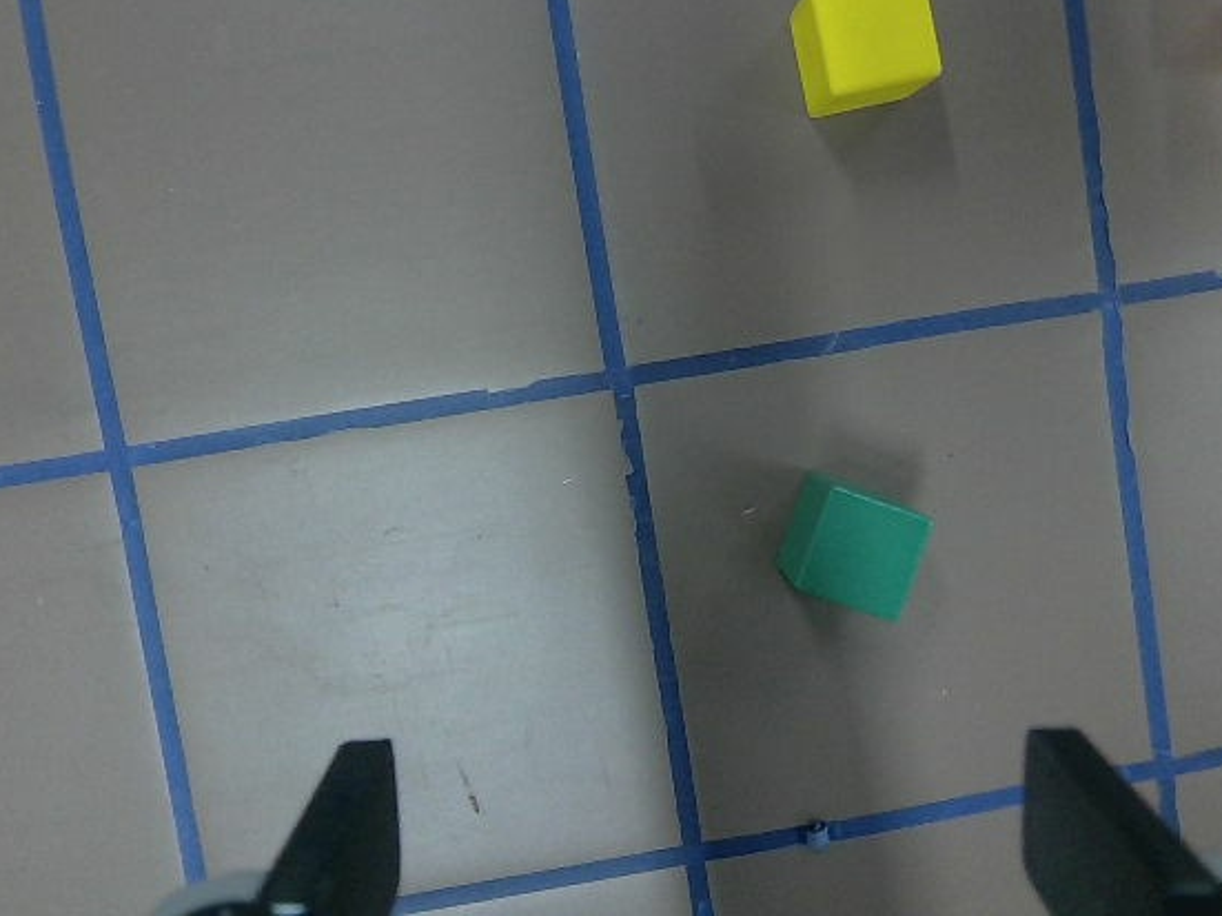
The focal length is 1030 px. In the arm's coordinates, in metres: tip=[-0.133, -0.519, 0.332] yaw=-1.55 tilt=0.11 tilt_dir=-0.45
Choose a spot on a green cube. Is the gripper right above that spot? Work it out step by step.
Green cube: at (854, 548)
Where the gripper would land: (620, 497)
Offset right in the image ≈ 0.100 m
Offset up in the image ≈ -0.019 m
Image right, in the arm's axes = (cos(yaw), sin(yaw)) = (cos(-1.55), sin(-1.55)) = (0.021, -1.000)
Image up, in the arm's axes = (-sin(yaw), cos(yaw)) = (1.000, 0.021)
Move = offset right · image right + offset up · image up = 0.100 · (0.021, -1.000) + (-0.019) · (1.000, 0.021) = (-0.017, -0.100) m
Target = tip + move = (-0.133, -0.519) + (-0.017, -0.100) = (-0.150, -0.619) m
Distance to move = √((-0.017)² + (-0.100)²) = 0.101 m
Lined up (within 0.02 m)? 0.101 ≥ 0.02, so no
